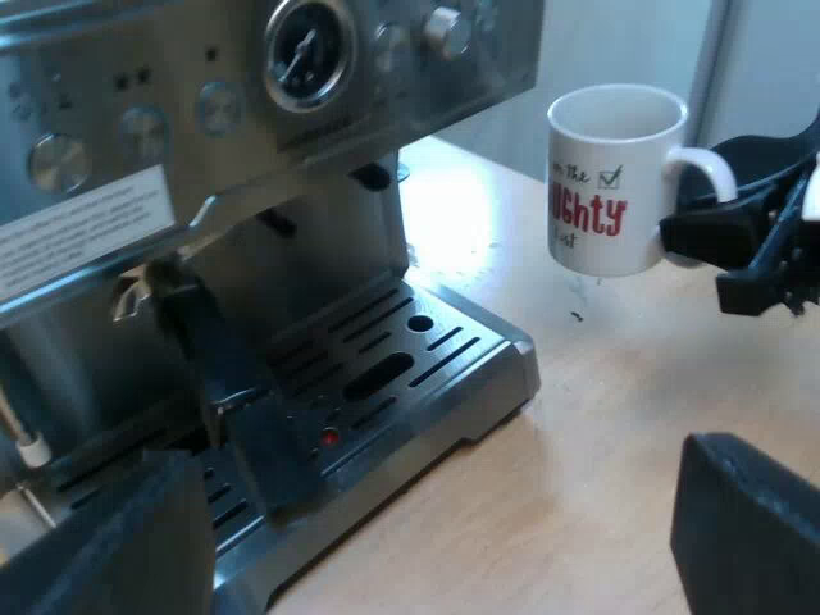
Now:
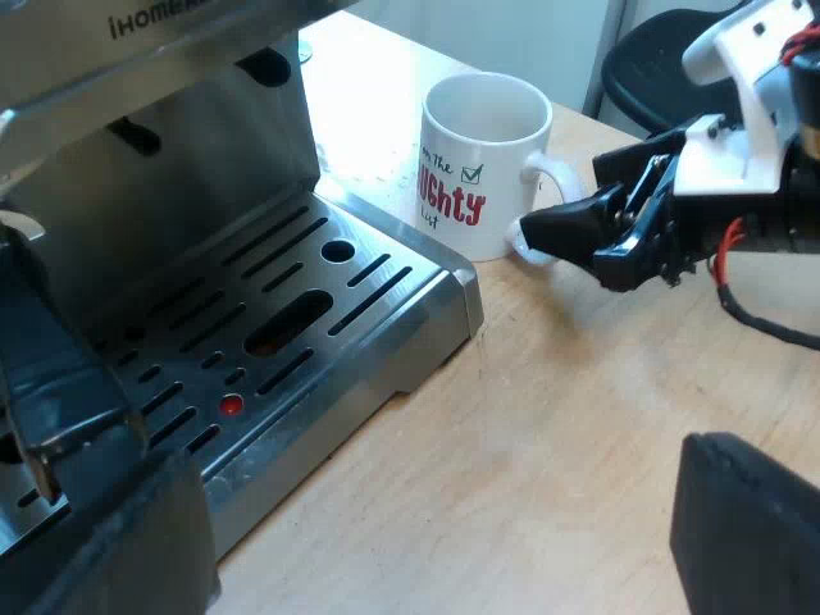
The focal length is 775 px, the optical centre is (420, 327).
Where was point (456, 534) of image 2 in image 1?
[509, 560]
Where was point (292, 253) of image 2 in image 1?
[383, 324]
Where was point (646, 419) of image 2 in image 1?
hidden
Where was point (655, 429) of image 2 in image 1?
hidden
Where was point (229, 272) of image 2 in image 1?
[333, 336]
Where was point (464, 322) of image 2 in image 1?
[523, 385]
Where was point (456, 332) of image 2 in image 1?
[516, 392]
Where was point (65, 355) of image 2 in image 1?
[234, 352]
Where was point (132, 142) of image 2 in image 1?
[277, 227]
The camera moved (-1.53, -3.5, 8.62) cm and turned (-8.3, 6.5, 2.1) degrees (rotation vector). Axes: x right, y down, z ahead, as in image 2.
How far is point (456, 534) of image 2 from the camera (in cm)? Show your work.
In image 1: (509, 560)
Lens distortion: small
Corrected for the turn = (509, 560) rotated by (8.3, -6.5, -2.1) degrees = (425, 439)
Parallax in y = 439 - 534 = -95 px
Pixels from centre = 439 - 327 = 112 px
Depth = (focal length × move down - pixels from centre × move ahead) / parallax = (775 × (-3.5) - 112 × 8.62) / (-95) = (-2712.5 - 965.44) / (-95) = -3677.94 / (-95) = 38.7 cm
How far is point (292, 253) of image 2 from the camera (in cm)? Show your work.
In image 1: (383, 324)
Lens distortion: small
Corrected for the turn = (383, 324) rotated by (8.3, -6.5, -2.1) degrees = (291, 213)
Parallax in y = 213 - 253 = -40 px
Pixels from centre = 213 - 327 = -114 px
Depth = (focal length × move down - pixels from centre × move ahead) / parallax = (775 × (-3.5) - (-114) × 8.62) / (-40) = (-2712.5 - (-982.68)) / (-40) = -1729.82 / (-40) = 43.2 cm
